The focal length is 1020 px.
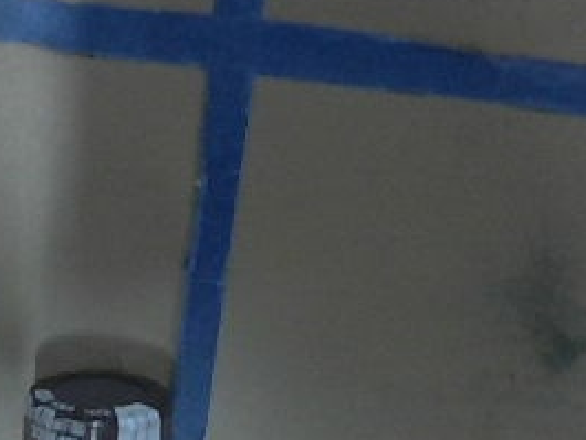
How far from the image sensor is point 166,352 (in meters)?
0.218

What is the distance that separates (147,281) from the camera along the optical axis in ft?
0.705

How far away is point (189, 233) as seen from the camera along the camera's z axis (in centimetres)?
21.4

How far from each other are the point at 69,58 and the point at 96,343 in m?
0.060

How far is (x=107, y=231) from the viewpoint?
0.212 metres

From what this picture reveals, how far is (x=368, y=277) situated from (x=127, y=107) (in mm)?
62

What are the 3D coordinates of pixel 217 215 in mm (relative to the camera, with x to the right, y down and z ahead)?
(-16, -1, 214)

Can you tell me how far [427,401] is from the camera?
0.228 metres

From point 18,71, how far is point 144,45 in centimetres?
2.6

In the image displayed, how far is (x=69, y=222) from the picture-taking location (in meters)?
0.210

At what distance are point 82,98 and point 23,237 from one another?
1.25 inches

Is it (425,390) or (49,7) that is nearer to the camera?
(49,7)

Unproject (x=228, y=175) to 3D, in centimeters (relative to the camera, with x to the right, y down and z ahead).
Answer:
(-1.3, -0.9, 21.3)

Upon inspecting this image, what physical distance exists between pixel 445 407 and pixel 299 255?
48 millimetres

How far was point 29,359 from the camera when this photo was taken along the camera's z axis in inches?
8.45

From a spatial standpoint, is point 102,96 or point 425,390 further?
point 425,390

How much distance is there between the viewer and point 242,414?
0.732ft

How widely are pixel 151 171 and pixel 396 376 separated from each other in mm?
70

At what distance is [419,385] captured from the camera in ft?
0.744

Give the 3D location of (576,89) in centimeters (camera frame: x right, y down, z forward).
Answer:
(5.7, -2.6, 21.9)
